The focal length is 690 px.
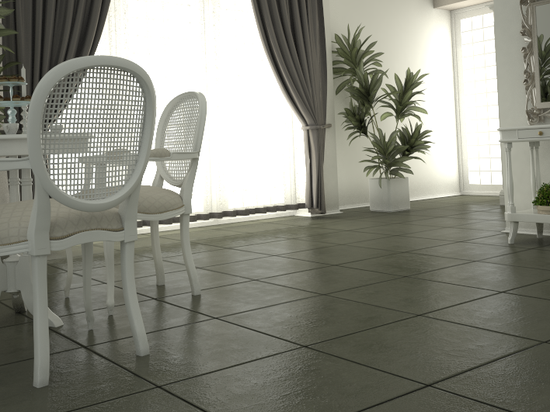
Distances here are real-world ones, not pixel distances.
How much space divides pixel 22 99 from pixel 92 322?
1.08 metres

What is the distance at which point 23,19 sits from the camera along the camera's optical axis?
522 cm

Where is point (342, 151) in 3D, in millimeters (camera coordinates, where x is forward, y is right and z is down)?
(7921, 779, -631)

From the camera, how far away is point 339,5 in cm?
782

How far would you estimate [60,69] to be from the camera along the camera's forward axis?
216 cm

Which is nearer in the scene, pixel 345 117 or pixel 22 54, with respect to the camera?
pixel 22 54

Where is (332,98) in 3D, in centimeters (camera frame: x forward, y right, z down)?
(740, 62, -118)

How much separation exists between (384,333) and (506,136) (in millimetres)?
2485

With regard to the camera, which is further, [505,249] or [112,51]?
[112,51]

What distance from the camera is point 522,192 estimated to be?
520 cm

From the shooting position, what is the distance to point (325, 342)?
2608 mm

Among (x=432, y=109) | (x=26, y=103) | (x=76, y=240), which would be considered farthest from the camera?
(x=432, y=109)

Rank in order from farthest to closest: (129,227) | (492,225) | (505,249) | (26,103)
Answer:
(492,225), (505,249), (26,103), (129,227)

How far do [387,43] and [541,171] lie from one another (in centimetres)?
374

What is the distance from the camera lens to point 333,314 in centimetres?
302

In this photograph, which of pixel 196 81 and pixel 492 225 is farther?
pixel 196 81

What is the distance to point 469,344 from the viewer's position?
248cm

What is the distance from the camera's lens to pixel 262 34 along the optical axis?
21.4 ft

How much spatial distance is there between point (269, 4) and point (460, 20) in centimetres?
346

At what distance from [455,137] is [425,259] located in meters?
5.22

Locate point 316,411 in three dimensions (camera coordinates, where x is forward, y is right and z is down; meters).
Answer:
(1.95, 0.11, 0.56)

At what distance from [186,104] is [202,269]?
1.12 metres

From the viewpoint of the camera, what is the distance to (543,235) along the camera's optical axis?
5.06 m
